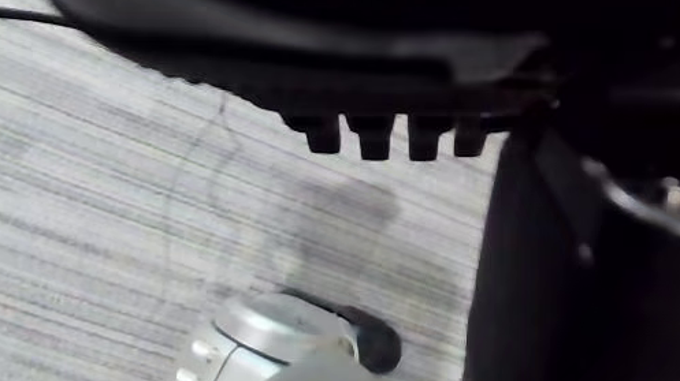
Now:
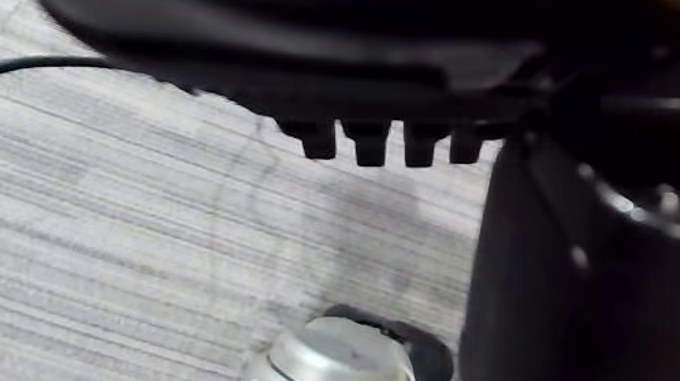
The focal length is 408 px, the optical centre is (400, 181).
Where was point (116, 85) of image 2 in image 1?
[69, 60]
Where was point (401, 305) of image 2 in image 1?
[353, 290]
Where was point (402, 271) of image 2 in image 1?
[356, 257]
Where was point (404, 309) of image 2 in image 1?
[355, 294]
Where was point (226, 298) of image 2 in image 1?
[173, 279]
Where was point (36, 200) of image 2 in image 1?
out of view
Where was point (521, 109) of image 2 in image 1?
on the gripper
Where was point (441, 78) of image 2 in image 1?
on the gripper
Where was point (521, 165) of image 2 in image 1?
on the gripper
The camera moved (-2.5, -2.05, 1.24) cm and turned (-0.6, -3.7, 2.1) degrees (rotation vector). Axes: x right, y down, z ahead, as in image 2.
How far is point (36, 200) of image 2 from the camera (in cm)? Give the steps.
Match in image 1: out of view, so can't triangulate
Depth ≈ 49.8 cm
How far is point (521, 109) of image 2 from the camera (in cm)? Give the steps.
Match in image 1: it moves with the camera, so can't triangulate
Depth ≈ 6.6 cm
